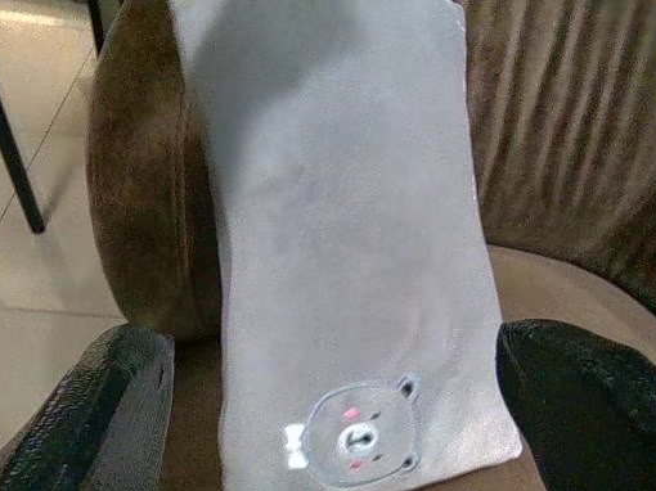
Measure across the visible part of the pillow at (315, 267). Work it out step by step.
Actual span ≈ 19.3 cm
Edges: (221, 275), (487, 254)
Apparent span = √((487 - 221)² + (275 - 254)²) = 267 px
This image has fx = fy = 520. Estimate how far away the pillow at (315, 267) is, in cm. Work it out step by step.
Distance from the camera = focal length × actual span / apparent span = 520 × 19.3 / 267 = 37.6 cm
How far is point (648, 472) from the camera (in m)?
0.07
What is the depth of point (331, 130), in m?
0.33
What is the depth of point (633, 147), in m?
0.57
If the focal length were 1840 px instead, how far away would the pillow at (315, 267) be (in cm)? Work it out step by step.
Distance from the camera = focal length × actual span / apparent span = 1840 × 19.3 / 267 = 133.0 cm
